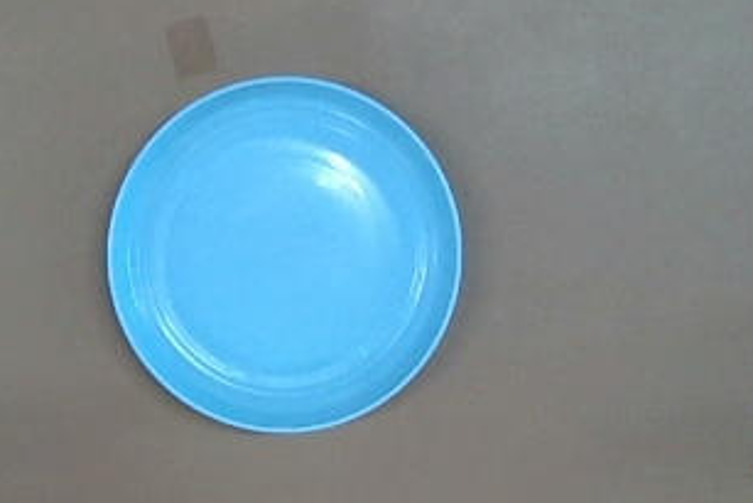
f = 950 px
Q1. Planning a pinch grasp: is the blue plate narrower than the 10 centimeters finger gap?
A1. No

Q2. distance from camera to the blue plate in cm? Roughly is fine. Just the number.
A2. 55

